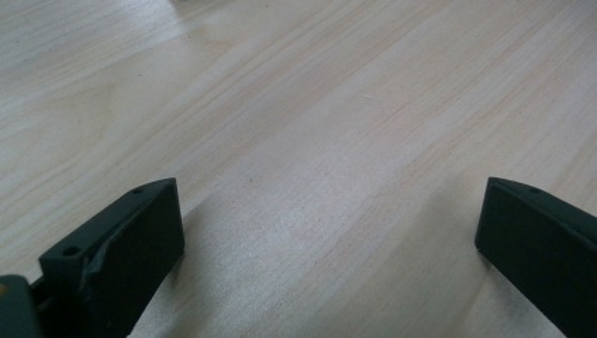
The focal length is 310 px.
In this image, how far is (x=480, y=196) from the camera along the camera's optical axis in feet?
0.348

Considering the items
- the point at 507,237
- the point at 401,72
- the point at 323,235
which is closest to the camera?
the point at 507,237

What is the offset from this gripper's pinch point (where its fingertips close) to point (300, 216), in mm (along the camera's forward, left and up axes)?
(-10, 9, -8)

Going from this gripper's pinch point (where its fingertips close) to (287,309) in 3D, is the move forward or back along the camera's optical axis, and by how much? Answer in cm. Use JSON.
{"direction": "back", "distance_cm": 2.3}

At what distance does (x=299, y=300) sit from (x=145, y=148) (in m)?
0.078

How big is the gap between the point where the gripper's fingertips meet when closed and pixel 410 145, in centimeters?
3.6

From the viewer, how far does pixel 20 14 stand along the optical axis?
147 mm

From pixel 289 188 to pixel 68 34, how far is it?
0.130 meters

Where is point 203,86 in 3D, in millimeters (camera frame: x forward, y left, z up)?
(128, 40, 35)

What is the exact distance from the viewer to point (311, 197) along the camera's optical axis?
0.106m

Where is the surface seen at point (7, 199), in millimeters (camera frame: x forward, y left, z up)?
(106, 102, -11)

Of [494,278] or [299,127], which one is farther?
[299,127]

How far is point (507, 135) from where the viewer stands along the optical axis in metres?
0.117

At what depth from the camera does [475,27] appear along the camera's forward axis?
0.470 ft

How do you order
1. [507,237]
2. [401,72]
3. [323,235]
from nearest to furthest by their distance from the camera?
[507,237]
[323,235]
[401,72]

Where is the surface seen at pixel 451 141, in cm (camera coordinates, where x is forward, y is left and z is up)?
(11.6, -5.8, 1.1)

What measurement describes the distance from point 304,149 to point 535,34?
124 mm

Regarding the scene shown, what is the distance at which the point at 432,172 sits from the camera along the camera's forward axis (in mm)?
110

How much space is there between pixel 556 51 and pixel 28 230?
22.2 centimetres

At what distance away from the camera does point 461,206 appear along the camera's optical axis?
0.343ft

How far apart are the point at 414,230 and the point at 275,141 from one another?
0.058 metres

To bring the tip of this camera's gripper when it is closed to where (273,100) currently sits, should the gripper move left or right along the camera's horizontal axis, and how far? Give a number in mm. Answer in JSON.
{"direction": "left", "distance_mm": 20}

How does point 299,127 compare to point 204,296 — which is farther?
point 299,127

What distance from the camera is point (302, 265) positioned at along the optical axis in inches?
3.79

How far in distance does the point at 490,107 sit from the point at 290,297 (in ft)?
0.350

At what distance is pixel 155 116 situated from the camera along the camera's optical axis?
0.399 feet

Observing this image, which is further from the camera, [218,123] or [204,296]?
[218,123]
